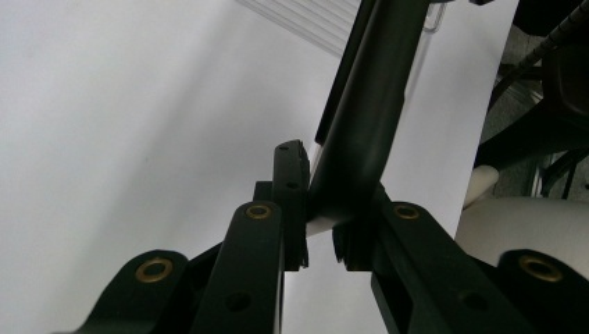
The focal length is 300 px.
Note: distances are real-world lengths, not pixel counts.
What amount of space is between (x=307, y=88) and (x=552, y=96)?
28.4cm

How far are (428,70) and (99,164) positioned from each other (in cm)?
30.4

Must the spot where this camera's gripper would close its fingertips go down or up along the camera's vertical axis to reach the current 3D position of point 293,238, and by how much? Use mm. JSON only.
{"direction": "down", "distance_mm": 17}

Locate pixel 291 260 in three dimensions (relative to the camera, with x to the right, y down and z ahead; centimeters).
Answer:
(-0.1, 2.5, 8.1)

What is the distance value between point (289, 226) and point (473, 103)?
0.310 metres

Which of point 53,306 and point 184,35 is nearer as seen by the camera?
point 53,306

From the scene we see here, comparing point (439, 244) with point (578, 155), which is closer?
point (439, 244)

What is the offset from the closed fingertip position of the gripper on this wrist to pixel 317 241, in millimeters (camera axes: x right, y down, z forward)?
(8, 57, 128)

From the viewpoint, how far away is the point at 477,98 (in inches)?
12.47

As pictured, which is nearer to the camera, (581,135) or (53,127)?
(53,127)

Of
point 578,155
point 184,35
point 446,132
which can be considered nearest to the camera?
point 184,35

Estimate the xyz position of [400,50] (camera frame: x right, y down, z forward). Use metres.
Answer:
(0.023, -0.025, 0.066)

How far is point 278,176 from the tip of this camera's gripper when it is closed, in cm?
2.2

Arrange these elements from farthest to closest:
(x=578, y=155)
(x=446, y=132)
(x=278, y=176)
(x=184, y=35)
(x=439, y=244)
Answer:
1. (x=578, y=155)
2. (x=446, y=132)
3. (x=184, y=35)
4. (x=278, y=176)
5. (x=439, y=244)

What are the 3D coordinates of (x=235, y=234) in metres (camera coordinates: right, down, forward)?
(-0.013, 0.015, 0.068)

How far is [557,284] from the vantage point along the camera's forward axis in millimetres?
57

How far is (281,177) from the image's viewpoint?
0.095 meters

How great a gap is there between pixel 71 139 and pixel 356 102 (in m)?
0.216

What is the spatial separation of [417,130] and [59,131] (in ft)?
0.952

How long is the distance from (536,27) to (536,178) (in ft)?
1.952

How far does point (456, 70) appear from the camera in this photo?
0.316 metres

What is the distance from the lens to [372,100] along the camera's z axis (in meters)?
0.067

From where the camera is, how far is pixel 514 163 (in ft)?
1.599

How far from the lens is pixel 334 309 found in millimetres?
234

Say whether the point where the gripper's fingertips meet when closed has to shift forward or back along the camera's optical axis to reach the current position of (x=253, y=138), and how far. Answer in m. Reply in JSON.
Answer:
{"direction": "forward", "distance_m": 0.129}

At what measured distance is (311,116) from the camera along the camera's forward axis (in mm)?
258

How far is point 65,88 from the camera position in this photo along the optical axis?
0.209 m
